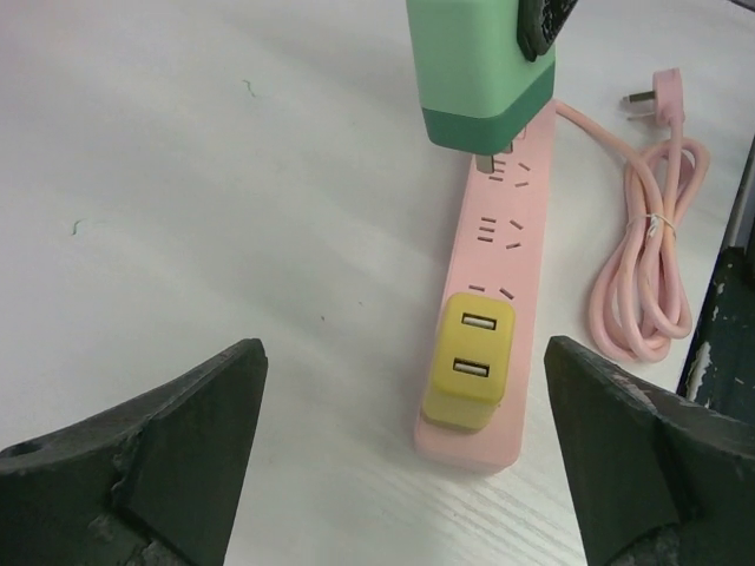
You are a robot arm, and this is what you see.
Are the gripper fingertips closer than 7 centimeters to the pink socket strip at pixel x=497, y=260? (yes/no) no
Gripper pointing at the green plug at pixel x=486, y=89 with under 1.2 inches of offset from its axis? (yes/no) no
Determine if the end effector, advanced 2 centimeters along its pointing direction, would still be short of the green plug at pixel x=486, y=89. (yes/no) yes
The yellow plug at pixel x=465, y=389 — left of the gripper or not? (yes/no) no
